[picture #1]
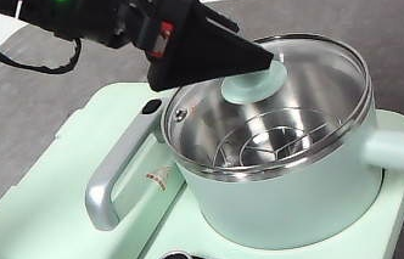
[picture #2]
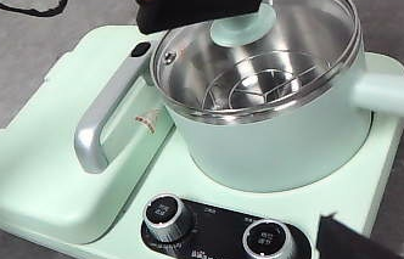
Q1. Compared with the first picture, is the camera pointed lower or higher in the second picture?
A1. lower

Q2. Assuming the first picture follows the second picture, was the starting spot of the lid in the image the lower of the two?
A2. no

